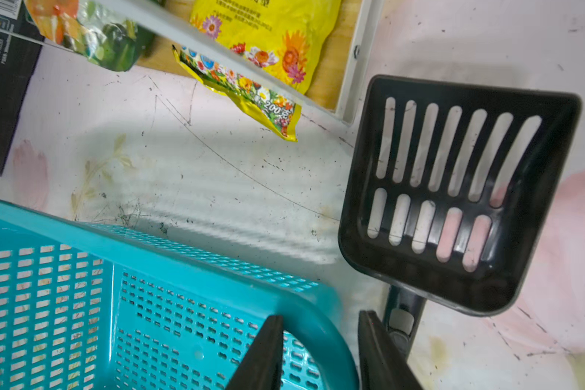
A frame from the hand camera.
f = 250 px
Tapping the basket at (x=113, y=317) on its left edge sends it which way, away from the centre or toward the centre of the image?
Toward the centre
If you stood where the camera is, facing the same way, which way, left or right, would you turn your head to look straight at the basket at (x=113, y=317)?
Left
